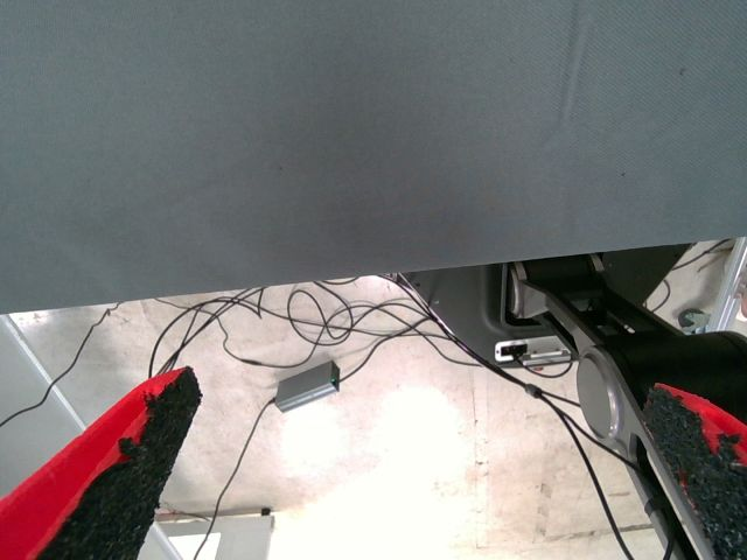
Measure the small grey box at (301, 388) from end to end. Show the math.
Real size ≈ 23.3 cm
Edge pixels: (276, 398), (339, 374)
Size in pixels = √((339 - 276)² + (398 - 374)²) = 67 px
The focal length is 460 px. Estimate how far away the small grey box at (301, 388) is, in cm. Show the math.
Distance from the camera = focal length × real size / size in pixels = 460 × 23.3 / 67 = 160.0 cm
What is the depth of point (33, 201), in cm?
20.9
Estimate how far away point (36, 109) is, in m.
0.19
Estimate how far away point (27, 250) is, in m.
0.22
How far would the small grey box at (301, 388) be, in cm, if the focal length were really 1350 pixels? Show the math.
Distance from the camera = focal length × real size / size in pixels = 1350 × 23.3 / 67 = 469.5 cm
